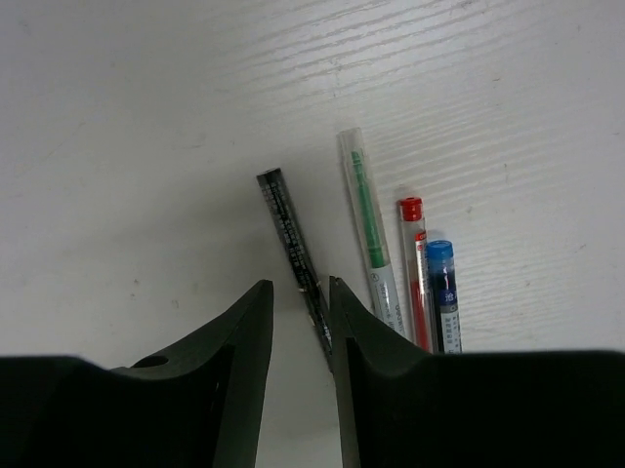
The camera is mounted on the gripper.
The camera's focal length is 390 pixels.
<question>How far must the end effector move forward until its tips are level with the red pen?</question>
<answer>Approximately 21mm.</answer>
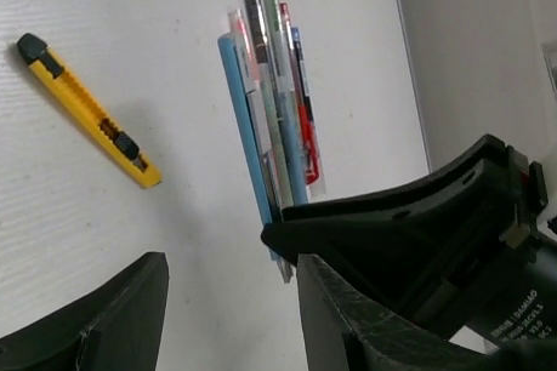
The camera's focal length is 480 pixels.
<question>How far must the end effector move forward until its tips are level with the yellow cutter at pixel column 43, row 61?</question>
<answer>Approximately 115mm.</answer>
